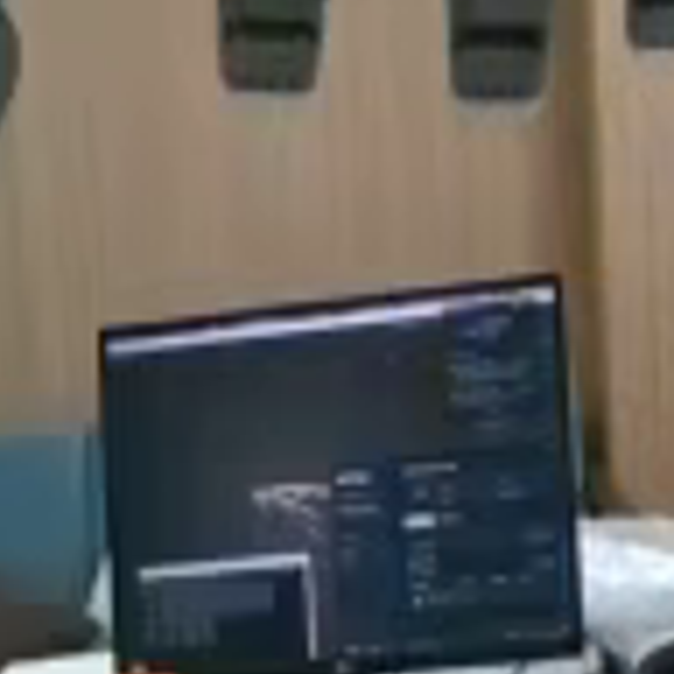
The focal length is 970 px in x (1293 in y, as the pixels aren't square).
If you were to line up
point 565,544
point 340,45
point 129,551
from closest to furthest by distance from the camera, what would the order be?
point 565,544, point 129,551, point 340,45

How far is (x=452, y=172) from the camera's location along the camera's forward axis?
2.757 m

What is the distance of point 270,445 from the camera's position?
3.653 feet

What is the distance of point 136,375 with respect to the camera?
1148mm

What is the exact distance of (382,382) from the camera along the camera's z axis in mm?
1091

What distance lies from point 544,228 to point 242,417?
1.801 m

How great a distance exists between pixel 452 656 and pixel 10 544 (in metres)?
1.931

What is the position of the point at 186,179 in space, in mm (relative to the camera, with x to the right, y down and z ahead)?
(-417, -333, 2792)

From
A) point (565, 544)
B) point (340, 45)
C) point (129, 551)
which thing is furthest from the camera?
point (340, 45)

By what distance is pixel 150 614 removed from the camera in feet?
3.717

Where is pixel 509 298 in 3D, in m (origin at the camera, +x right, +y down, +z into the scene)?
(0.193, -0.032, 1.066)

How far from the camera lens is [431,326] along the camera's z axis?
1083 mm

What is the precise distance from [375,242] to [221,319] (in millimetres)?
1671

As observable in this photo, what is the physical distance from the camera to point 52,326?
2.838 meters

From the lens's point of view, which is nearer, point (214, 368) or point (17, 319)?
point (214, 368)

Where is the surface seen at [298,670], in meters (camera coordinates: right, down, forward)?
(-0.042, 0.285, 1.094)

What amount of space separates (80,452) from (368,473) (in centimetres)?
174.8

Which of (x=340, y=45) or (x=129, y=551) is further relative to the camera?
(x=340, y=45)

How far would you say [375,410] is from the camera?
1091 mm

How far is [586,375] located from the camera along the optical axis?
273.1cm

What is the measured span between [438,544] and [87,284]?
195.4cm

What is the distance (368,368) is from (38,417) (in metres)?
1.969
